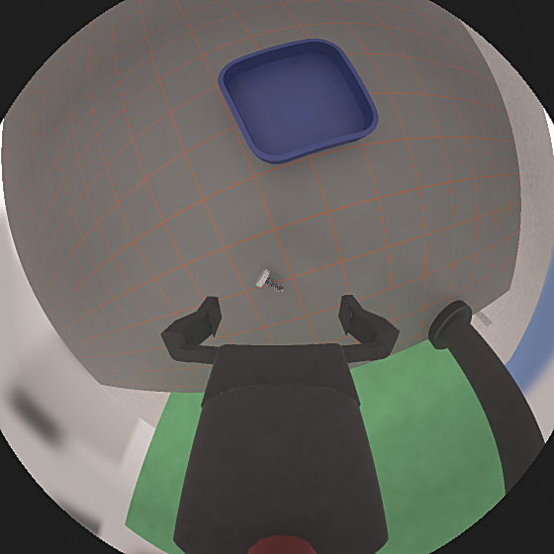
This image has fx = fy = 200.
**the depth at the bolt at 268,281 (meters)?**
0.195 meters.

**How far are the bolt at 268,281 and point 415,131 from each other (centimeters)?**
It comes to 22.7 centimeters.

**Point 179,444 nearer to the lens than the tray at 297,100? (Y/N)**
N

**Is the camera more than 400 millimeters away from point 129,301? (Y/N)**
N

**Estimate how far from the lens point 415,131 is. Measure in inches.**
Close to 5.0 inches.

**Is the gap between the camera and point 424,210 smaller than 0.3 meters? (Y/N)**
Y

